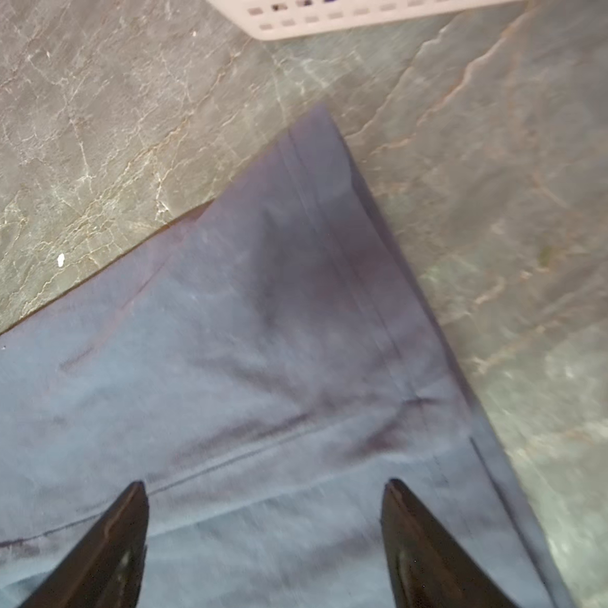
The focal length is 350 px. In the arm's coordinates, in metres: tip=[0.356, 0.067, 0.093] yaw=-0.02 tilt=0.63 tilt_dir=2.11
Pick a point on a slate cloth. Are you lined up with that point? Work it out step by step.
Slate cloth: at (240, 371)
Going straight down, the gripper lands at: (314, 425)
Offset right in the image ≈ -0.037 m
Offset up in the image ≈ 0.023 m
Image right, in the arm's axes = (cos(yaw), sin(yaw)) = (cos(-0.02), sin(-0.02)) = (1.000, -0.020)
Image up, in the arm's axes = (-sin(yaw), cos(yaw)) = (0.020, 1.000)
Move = offset right × image right + offset up × image up = -0.037 × (1.000, -0.020) + 0.023 × (0.020, 1.000) = (-0.037, 0.024) m
Target = tip + move = (0.356, 0.067) + (-0.037, 0.024) = (0.319, 0.091) m
Length of the move = √((-0.037)² + 0.024²) = 0.044 m
Lined up (within 0.02 m)? 0.044 ≥ 0.02, so no
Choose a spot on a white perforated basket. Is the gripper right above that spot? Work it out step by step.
White perforated basket: at (282, 22)
Going straight down, the gripper lands at: (314, 425)
Offset right in the image ≈ -0.007 m
Offset up in the image ≈ 0.172 m
Image right, in the arm's axes = (cos(yaw), sin(yaw)) = (cos(-0.02), sin(-0.02)) = (1.000, -0.020)
Image up, in the arm's axes = (-sin(yaw), cos(yaw)) = (0.020, 1.000)
Move = offset right × image right + offset up × image up = -0.007 × (1.000, -0.020) + 0.172 × (0.020, 1.000) = (-0.004, 0.172) m
Target = tip + move = (0.356, 0.067) + (-0.004, 0.172) = (0.352, 0.239) m
Length of the move = √((-0.004)² + 0.172²) = 0.172 m
Lined up (within 0.02 m)? 0.172 ≥ 0.02, so no
